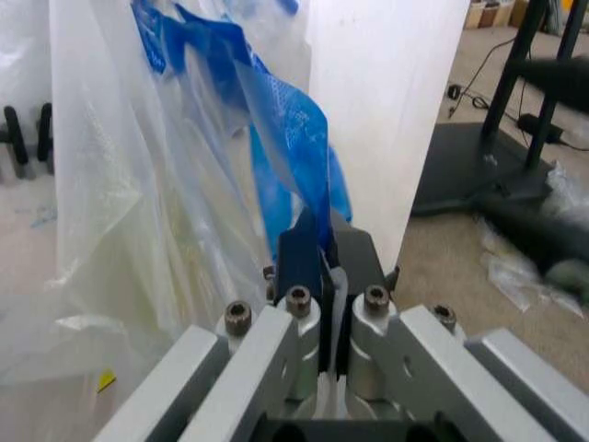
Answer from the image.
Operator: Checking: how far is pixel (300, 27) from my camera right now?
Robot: It's roughly 30.4 cm from the lens.
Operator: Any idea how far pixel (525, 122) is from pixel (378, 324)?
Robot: Best guess: 184.3 cm.
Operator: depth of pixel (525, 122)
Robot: 148.2 cm.
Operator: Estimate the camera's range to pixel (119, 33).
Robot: It's roughly 21.0 cm from the lens.
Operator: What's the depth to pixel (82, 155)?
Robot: Pixel (82, 155) sits about 21.5 cm away.
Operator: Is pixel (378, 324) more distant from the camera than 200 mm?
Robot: no
